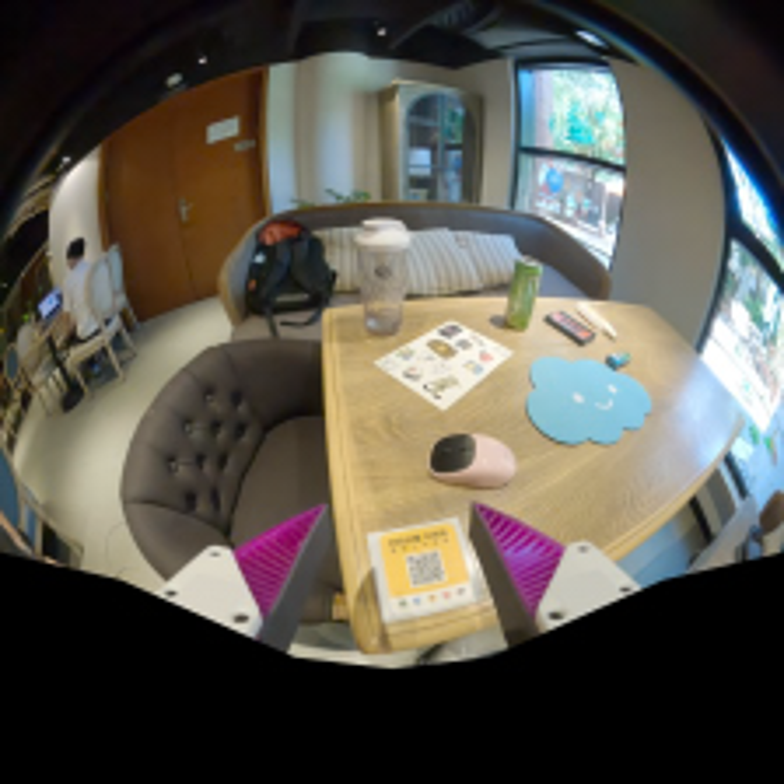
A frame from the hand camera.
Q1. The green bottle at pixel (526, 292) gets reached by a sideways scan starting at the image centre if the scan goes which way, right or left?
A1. right

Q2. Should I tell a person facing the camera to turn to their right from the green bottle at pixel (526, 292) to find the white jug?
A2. yes

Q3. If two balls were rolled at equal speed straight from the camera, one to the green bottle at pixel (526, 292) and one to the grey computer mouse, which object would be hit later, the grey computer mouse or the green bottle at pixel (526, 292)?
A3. the green bottle

